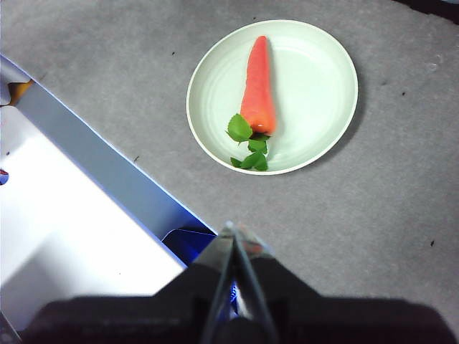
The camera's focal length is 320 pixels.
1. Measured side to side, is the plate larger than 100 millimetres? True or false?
true
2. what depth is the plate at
approximately 394 millimetres
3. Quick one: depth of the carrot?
approximately 373 millimetres
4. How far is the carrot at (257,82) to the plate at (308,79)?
approximately 67 millimetres
